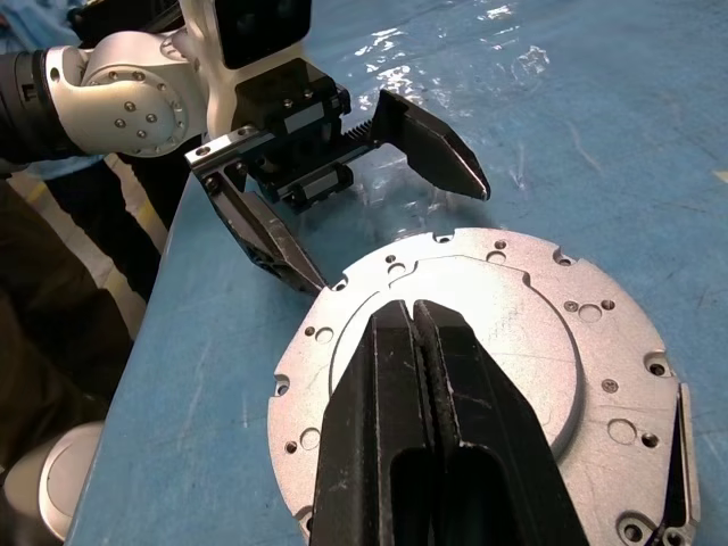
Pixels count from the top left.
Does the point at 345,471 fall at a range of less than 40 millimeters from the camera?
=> No
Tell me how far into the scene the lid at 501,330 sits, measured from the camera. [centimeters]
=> 10.8 centimeters
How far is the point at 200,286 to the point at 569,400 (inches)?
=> 7.3 inches
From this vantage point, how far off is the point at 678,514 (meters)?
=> 0.078 meters
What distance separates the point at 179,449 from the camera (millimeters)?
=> 164 millimeters
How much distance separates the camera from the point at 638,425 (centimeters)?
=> 9.0 centimeters
